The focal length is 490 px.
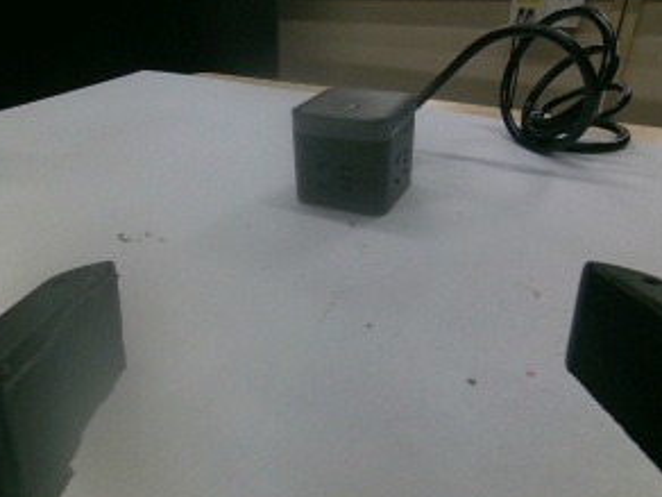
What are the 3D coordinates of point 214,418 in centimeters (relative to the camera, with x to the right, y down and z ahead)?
(-4.0, 5.9, 16.7)

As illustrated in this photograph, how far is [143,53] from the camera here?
0.943 meters

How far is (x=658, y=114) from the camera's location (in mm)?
1278

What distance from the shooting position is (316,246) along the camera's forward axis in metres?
0.260

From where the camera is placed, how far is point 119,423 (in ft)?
0.543

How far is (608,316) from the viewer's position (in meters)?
0.074

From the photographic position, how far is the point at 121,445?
0.158 metres

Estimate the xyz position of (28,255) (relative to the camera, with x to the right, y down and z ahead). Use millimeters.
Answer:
(-167, 4, 261)

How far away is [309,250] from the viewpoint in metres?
0.256

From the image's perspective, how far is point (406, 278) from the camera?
0.235 metres

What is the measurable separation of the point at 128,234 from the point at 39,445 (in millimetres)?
230

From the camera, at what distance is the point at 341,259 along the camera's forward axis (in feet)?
0.815

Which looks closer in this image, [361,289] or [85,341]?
[85,341]

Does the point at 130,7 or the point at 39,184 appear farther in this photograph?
the point at 130,7

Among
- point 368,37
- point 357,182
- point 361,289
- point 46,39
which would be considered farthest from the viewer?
point 368,37

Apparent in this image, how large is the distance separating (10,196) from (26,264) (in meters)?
0.103

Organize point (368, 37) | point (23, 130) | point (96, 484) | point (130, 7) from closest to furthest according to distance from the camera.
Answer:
point (96, 484) < point (23, 130) < point (130, 7) < point (368, 37)

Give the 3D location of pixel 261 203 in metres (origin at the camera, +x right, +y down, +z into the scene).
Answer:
(-0.043, -0.028, 0.305)

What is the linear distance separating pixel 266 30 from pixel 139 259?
1.179 metres

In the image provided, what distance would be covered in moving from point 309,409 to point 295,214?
0.143 m

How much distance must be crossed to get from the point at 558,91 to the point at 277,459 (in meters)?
1.474

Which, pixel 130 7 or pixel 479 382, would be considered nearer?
pixel 479 382

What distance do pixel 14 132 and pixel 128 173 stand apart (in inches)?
7.25
